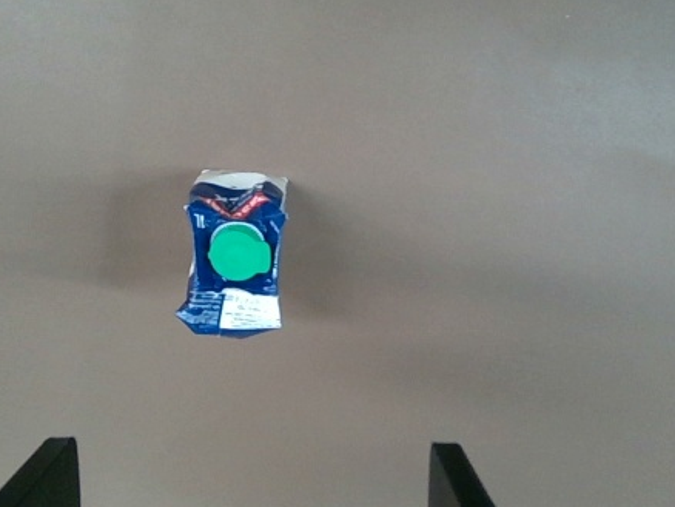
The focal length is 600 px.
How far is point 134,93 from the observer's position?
0.490 metres

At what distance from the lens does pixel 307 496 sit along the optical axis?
60.2 cm

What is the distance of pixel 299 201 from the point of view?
1.733ft

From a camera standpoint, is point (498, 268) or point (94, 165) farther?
point (498, 268)

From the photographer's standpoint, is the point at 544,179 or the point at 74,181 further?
the point at 544,179

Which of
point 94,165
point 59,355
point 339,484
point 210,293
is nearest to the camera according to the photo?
point 210,293

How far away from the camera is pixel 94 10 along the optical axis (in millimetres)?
471

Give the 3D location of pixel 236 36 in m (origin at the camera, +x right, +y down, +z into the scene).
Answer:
(-0.084, -0.182, 0.489)

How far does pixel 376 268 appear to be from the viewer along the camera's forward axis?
21.70 inches

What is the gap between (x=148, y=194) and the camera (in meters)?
0.512

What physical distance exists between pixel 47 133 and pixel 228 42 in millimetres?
173

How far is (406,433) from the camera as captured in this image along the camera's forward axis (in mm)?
596

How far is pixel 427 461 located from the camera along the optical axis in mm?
606

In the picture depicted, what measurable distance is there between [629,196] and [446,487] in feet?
1.650

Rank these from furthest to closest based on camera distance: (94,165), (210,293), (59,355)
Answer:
(59,355), (94,165), (210,293)

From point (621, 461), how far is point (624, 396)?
0.073 meters

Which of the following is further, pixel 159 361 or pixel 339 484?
pixel 339 484

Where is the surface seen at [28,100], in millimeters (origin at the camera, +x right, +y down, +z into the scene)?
(-260, -129, 482)

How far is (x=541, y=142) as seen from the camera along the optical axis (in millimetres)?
540

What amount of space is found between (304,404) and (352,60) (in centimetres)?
32.0

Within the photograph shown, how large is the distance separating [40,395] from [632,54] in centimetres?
61.8

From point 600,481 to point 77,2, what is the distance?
2.211ft

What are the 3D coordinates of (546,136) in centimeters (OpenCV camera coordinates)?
(18.5, -10.4, 53.9)
